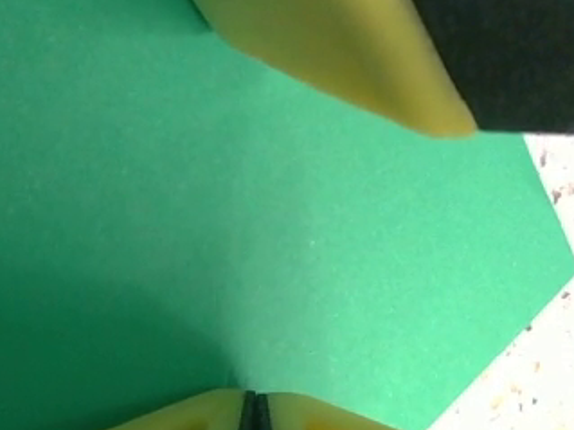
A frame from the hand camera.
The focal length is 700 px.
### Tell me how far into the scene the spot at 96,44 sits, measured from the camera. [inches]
3 in.

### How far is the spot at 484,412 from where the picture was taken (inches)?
5 in.

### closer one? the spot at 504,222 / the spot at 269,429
The spot at 269,429.

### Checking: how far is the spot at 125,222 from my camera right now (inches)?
3 in.

